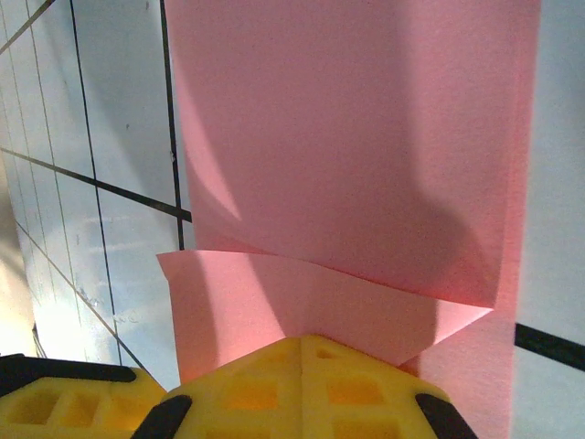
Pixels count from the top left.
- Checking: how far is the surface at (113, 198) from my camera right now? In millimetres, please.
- About 185 mm
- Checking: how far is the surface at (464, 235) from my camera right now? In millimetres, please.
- About 60 mm
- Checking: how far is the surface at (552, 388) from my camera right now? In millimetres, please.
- About 55 mm
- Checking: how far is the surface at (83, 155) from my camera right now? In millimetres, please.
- About 212 mm
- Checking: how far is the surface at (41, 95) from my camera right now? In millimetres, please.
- About 263 mm
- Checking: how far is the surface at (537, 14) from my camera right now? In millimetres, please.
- About 48 mm
